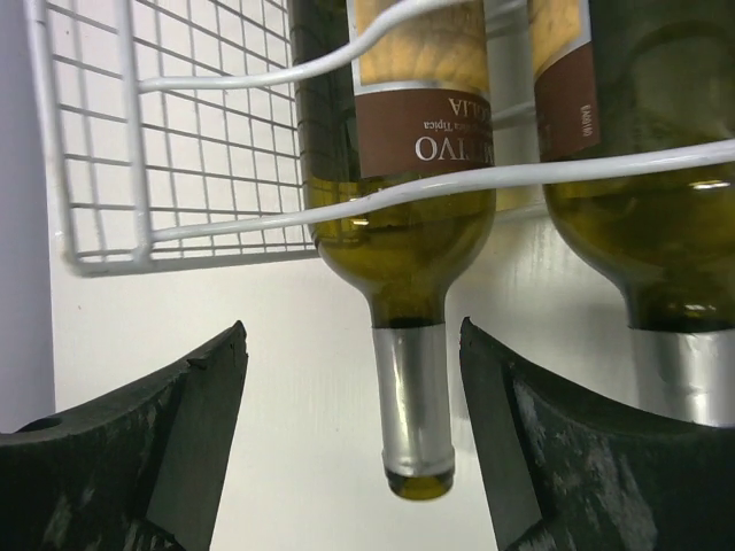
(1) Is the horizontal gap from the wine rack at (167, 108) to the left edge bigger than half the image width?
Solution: no
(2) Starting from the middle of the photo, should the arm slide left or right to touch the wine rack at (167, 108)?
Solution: left
